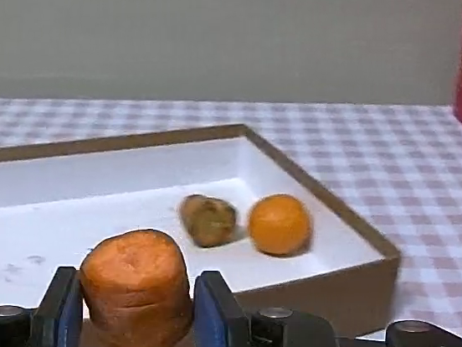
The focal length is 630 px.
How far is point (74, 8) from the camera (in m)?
0.715
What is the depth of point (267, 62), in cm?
70.2
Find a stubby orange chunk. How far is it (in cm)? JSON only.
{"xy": [136, 293], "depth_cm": 14.5}
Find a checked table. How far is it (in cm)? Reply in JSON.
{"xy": [391, 142], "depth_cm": 55.1}
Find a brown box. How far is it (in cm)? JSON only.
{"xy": [357, 236], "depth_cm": 33.0}
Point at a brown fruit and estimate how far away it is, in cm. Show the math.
Pixel: (208, 220)
Edges: (180, 221), (237, 221)
Apparent size = 237 − 180 = 57 px
True size ≈ 3.6 cm
Distance = focal length × true size / apparent size = 630 × 3.6 / 57 = 39.8 cm
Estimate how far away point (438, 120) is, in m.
0.601
